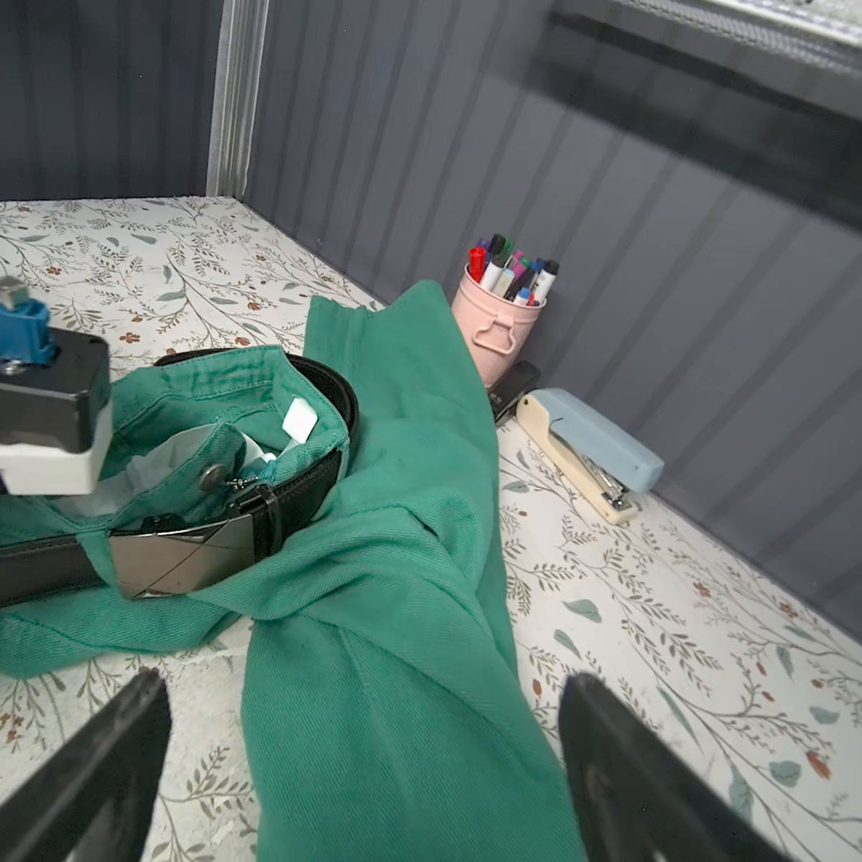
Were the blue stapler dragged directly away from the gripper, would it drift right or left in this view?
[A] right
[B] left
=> [A]
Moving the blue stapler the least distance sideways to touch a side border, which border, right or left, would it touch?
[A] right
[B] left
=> [A]
